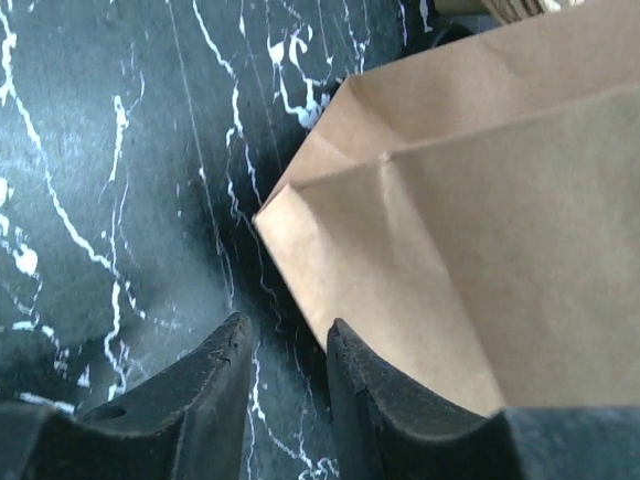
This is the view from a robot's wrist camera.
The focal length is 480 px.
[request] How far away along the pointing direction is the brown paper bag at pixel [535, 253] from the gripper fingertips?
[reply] 0.5 in.
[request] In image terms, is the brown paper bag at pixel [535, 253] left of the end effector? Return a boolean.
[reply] False
